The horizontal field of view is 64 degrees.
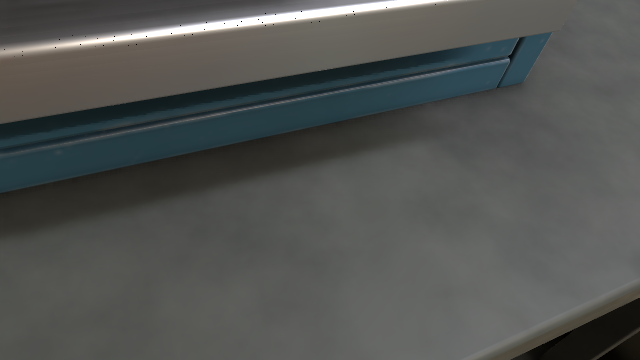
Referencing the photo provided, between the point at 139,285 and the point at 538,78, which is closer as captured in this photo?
the point at 139,285

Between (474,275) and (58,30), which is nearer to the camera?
(58,30)

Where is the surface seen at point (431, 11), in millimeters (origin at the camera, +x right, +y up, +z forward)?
(39, 59, 179)

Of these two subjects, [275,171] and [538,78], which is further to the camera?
[538,78]

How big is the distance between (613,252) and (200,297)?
185 millimetres

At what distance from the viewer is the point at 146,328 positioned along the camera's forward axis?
17.9 cm

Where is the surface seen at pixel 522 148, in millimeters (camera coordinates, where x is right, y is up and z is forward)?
(107, 17, 271)

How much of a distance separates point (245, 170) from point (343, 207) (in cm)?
4.7

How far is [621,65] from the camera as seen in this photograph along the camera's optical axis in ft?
1.12

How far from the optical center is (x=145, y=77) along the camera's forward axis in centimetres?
14.9

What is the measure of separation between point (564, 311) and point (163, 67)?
0.592 feet

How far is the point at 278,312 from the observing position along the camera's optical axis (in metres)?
0.19

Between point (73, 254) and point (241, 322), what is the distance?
69 millimetres

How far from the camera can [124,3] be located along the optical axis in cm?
14.6

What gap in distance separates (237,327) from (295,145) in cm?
9.5

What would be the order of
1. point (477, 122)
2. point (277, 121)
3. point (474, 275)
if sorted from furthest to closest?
point (477, 122) → point (277, 121) → point (474, 275)

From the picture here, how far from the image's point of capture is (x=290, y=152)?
0.24 m

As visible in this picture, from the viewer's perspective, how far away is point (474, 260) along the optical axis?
22.0 cm

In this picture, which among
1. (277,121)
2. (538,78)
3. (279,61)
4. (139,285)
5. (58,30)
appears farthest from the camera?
(538,78)

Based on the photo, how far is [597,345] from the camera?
647 millimetres

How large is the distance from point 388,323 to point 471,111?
0.14 m

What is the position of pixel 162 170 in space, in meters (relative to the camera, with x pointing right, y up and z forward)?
(-0.069, 0.004, 0.224)

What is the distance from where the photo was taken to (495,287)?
212 mm
